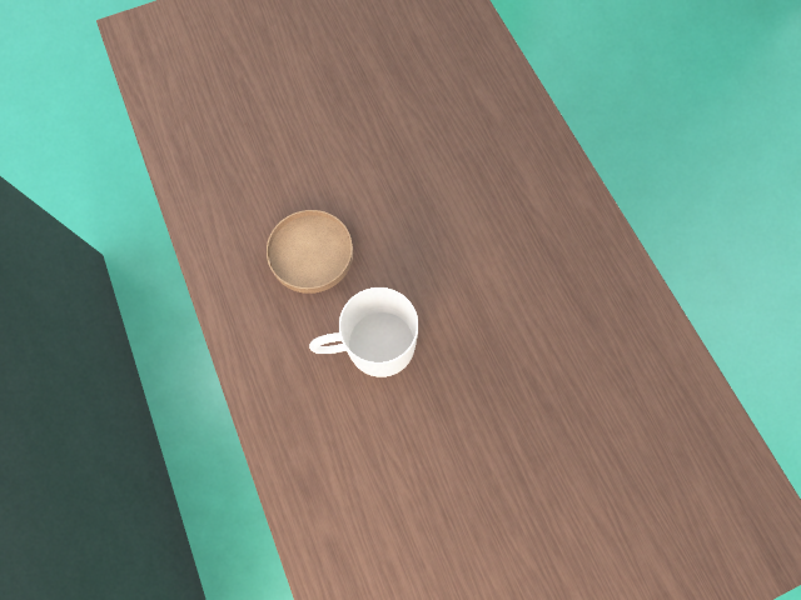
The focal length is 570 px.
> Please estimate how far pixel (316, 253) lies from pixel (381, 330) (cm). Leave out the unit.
14.4
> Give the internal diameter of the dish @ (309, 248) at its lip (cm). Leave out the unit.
11.3
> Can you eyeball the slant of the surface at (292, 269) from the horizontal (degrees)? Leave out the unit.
0
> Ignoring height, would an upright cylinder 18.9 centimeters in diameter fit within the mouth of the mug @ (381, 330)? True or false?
false
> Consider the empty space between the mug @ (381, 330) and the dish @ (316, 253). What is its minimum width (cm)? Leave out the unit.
6.0
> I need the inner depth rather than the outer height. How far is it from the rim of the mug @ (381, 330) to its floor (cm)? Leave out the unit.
9.1
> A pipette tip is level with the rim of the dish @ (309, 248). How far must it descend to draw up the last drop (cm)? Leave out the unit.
1.3
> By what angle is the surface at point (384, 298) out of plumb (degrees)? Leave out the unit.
1
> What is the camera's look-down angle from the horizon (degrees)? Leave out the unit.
72
